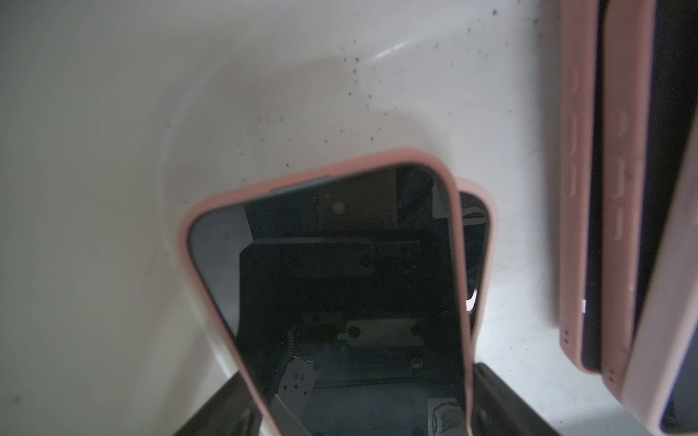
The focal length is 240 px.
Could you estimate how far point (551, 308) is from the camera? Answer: 4.3 in
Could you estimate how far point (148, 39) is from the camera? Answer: 2.8 in
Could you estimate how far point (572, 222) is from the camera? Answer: 3.3 in
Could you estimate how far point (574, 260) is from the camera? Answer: 3.5 in
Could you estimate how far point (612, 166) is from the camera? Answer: 2.7 in
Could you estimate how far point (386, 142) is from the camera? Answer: 3.3 in
